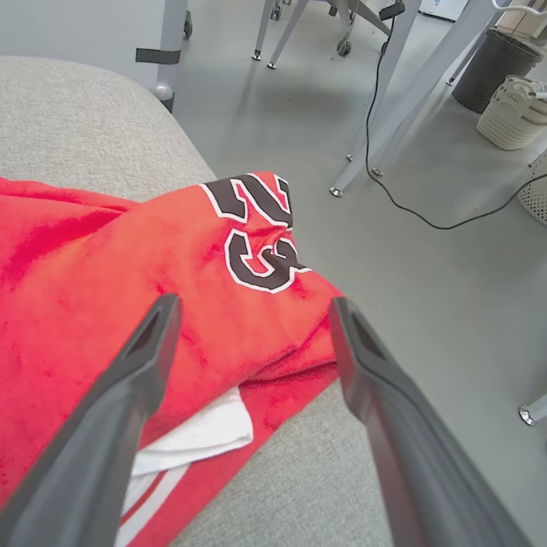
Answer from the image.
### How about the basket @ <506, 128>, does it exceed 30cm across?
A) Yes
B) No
B

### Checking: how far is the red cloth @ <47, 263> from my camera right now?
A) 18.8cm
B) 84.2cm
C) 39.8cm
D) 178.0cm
A

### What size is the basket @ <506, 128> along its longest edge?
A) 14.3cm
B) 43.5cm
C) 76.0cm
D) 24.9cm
D

